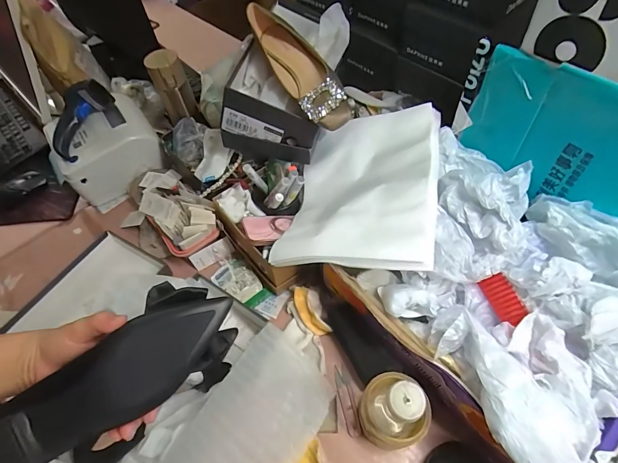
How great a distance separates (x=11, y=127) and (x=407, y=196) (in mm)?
947

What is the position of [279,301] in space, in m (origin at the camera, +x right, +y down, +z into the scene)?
(-0.054, 0.126, 0.644)

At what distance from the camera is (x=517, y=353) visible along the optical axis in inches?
16.91

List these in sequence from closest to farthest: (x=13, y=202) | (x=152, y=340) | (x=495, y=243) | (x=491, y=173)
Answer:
(x=152, y=340) < (x=495, y=243) < (x=491, y=173) < (x=13, y=202)

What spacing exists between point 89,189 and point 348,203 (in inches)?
20.83

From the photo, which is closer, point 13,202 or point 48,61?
point 48,61

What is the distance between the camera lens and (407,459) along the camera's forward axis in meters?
0.507

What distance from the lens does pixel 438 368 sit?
0.437 metres

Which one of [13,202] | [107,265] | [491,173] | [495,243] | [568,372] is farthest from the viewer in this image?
[13,202]

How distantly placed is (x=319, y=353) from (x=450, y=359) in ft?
0.690

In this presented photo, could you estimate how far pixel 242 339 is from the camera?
1.962 ft

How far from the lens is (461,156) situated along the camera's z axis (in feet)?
1.868

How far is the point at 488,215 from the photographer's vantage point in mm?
488

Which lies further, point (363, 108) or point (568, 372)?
point (363, 108)

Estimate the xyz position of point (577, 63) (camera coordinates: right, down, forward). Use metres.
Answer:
(0.305, -0.190, 0.406)

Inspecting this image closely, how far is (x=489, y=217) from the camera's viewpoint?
48.7 centimetres

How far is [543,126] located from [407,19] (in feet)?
1.199

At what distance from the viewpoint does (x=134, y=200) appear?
0.795 m

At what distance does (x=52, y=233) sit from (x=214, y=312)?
0.610 meters

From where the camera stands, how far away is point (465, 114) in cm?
55.9

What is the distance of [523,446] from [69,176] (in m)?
0.819

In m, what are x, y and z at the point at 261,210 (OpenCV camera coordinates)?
(-0.086, -0.039, 0.649)

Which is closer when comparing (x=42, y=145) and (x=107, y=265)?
(x=107, y=265)
